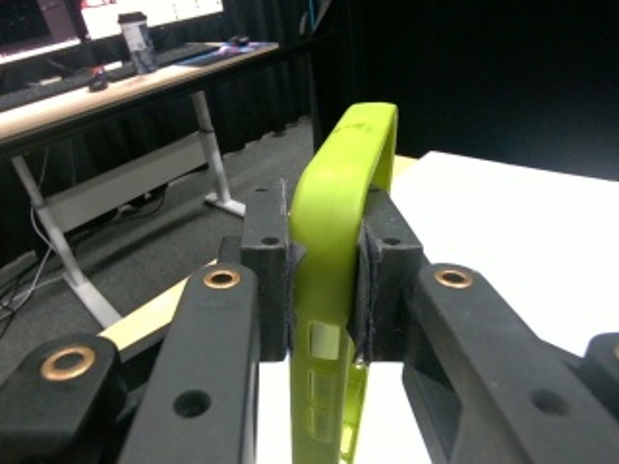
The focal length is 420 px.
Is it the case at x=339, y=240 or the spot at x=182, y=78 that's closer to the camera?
The case at x=339, y=240
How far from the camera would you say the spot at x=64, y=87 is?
Approximately 124.8 cm
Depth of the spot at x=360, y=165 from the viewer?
Approximately 10.3 cm
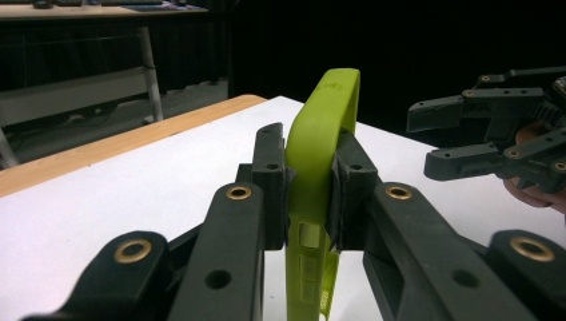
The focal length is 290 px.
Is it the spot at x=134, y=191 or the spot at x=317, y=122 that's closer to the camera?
The spot at x=317, y=122
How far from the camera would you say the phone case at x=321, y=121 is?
Approximately 9.7 cm
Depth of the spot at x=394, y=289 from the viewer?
Approximately 7.3 cm
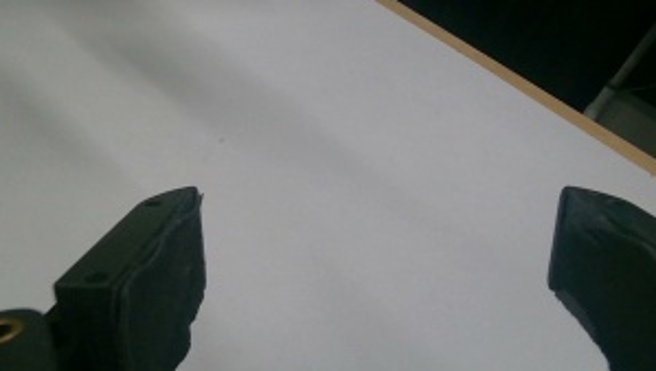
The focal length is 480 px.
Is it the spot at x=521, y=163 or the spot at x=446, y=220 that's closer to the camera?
The spot at x=446, y=220
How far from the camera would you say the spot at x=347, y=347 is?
Approximately 18.0 cm
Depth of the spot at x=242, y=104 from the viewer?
Approximately 28.2 cm
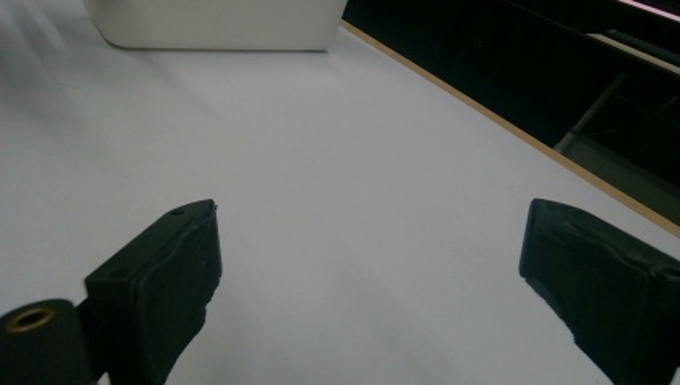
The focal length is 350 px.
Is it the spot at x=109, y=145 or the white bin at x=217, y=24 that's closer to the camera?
The spot at x=109, y=145
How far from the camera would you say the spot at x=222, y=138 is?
Approximately 25.9 cm
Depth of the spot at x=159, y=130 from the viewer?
Approximately 24.5 cm
